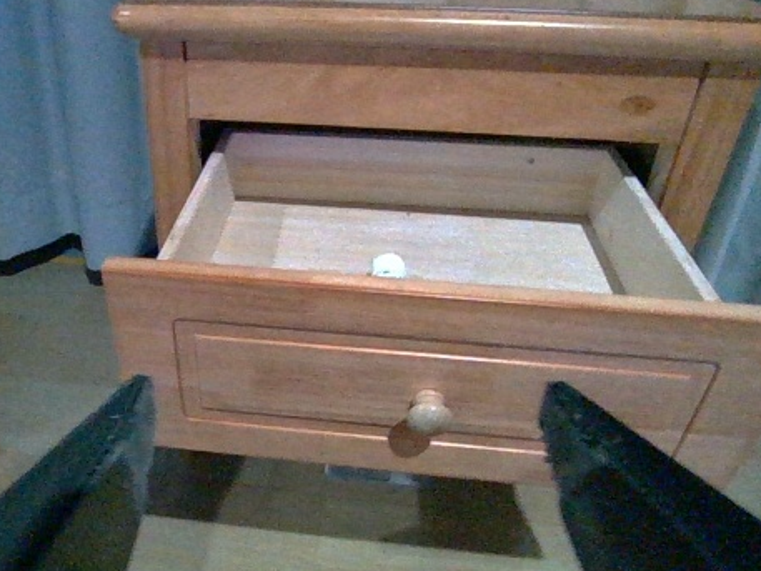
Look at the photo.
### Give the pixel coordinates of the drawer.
(303, 357)

